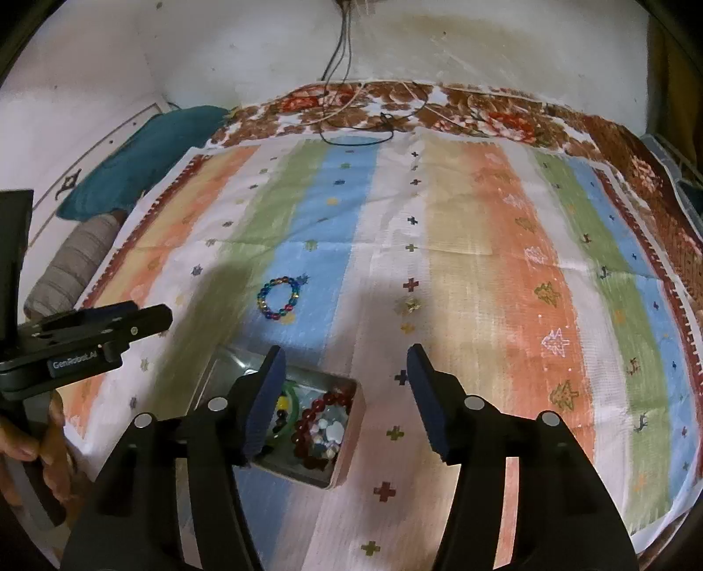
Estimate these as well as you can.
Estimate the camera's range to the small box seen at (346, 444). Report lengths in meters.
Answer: 0.183
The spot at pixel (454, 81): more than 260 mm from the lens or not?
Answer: Yes.
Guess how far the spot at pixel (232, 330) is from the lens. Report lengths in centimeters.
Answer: 31.2
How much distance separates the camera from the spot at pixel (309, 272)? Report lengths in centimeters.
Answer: 35.3
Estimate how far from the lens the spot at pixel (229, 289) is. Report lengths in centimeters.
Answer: 35.4
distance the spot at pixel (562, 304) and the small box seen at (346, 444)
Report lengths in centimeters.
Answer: 30.7
